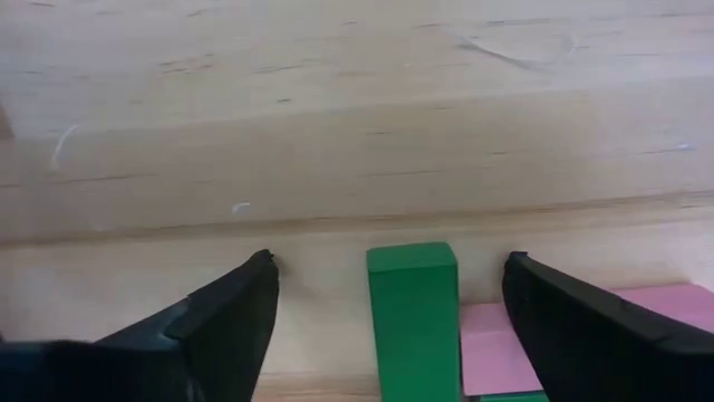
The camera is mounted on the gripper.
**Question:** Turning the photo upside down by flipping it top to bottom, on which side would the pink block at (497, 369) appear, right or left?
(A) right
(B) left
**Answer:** (A)

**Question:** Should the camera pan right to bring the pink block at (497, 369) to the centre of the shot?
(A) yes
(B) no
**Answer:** (A)

